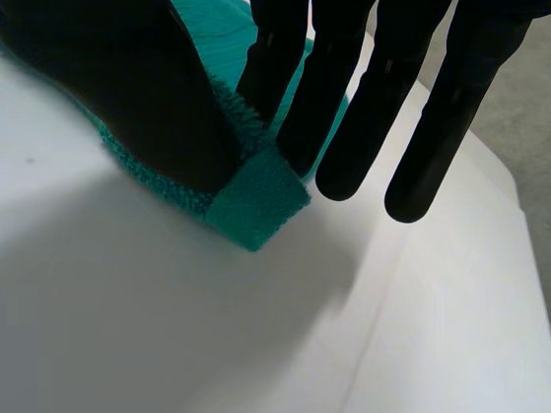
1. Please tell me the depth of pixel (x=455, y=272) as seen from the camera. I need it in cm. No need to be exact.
approx. 23 centimeters
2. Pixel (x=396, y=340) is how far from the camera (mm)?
approx. 163 millimeters
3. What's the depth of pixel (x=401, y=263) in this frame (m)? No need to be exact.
approx. 0.20 meters
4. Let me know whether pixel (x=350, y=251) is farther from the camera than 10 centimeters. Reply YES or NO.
YES
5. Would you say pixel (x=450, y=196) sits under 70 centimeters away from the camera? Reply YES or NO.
YES
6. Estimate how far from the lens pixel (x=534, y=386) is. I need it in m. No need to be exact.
approx. 0.20 meters
